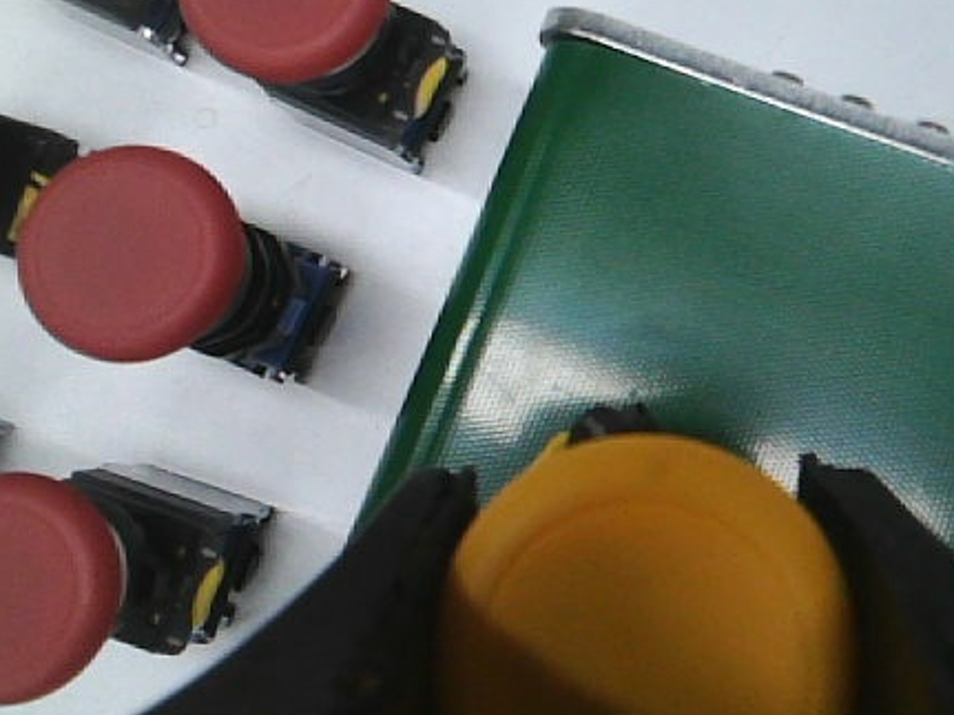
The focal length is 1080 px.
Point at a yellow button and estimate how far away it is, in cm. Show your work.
Location: (647, 671)
Edges: (439, 653), (853, 653)
Size in the image = 853 - 439 = 414 px
Actual size: about 3.7 cm
Distance = focal length * actual size / size in the image = 1080 * 3.7 / 414 = 9.7 cm
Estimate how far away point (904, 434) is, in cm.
18.5
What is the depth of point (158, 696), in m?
0.251
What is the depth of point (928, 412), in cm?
18.5
